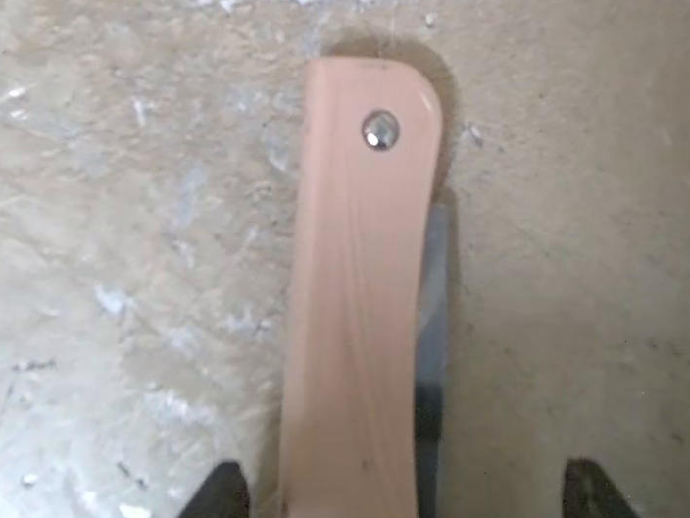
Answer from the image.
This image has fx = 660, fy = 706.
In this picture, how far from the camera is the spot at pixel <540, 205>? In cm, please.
10.9

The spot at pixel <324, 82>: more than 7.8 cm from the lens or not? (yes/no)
yes

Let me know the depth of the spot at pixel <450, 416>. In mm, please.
112

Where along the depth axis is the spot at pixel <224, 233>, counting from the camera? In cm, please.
10.9

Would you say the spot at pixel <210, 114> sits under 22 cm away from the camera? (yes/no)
yes

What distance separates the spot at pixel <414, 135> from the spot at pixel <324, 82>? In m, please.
0.016

